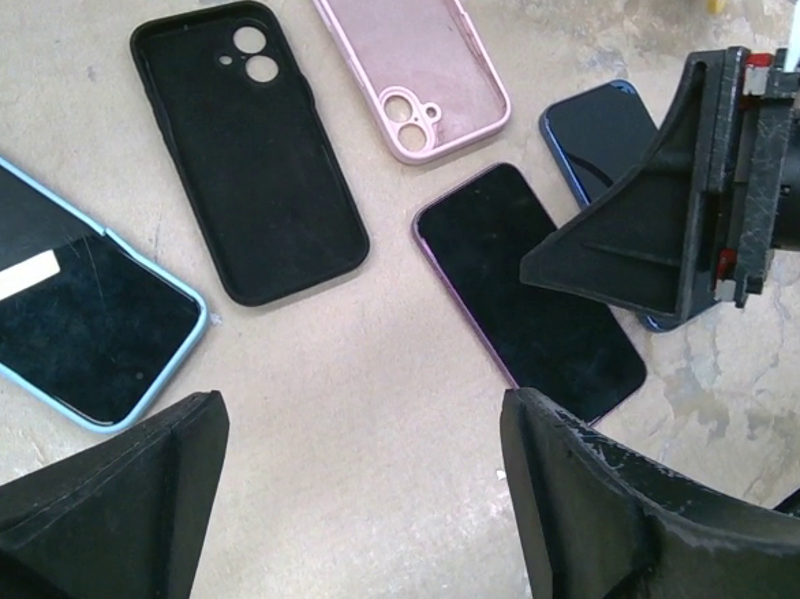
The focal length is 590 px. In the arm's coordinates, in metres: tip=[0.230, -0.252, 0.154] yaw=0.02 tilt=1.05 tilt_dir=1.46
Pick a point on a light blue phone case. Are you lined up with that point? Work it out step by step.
Light blue phone case: pixel (148, 264)
Going straight down, the gripper lands at: (312, 414)
Gap right in the picture ~ -0.079 m
Gap up in the picture ~ 0.067 m
Picture right, in the arm's axes = (cos(yaw), sin(yaw)) = (cos(0.02), sin(0.02)) = (1.000, 0.020)
Picture up, in the arm's axes = (-sin(yaw), cos(yaw)) = (-0.020, 1.000)
Move = gap right * picture right + gap up * picture up = -0.079 * (1.000, 0.020) + 0.067 * (-0.020, 1.000) = (-0.080, 0.065) m
Target = tip + move = (0.230, -0.252) + (-0.080, 0.065) = (0.150, -0.187) m
Length of the move = sqrt((-0.080)**2 + 0.065**2) = 0.103 m
Lined up (within 0.02 m)? 0.103 >= 0.02, so no
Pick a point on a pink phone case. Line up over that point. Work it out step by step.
Pink phone case: pixel (393, 14)
Going straight down, the gripper lands at: (312, 414)
Gap right in the picture ~ 0.037 m
Gap up in the picture ~ 0.219 m
Picture right, in the arm's axes = (cos(yaw), sin(yaw)) = (cos(0.02), sin(0.02)) = (1.000, 0.020)
Picture up, in the arm's axes = (-sin(yaw), cos(yaw)) = (-0.020, 1.000)
Move = gap right * picture right + gap up * picture up = 0.037 * (1.000, 0.020) + 0.219 * (-0.020, 1.000) = (0.033, 0.220) m
Target = tip + move = (0.230, -0.252) + (0.033, 0.220) = (0.263, -0.032) m
Length of the move = sqrt(0.033**2 + 0.220**2) = 0.222 m
Lined up before the move (within 0.02 m)? 0.222 >= 0.02, so no
